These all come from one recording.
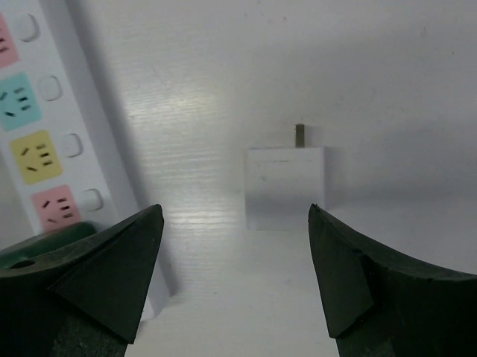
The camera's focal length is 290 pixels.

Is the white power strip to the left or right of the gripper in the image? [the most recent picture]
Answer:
left
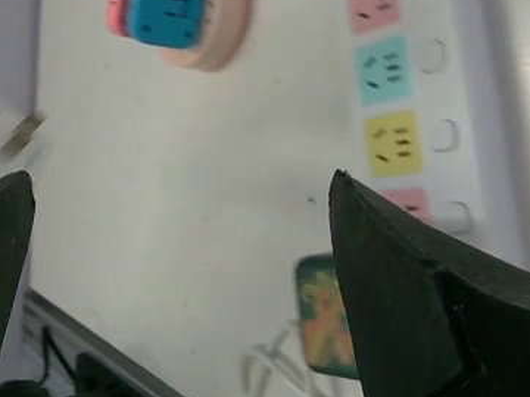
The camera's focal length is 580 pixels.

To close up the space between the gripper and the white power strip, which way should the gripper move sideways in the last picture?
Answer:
right
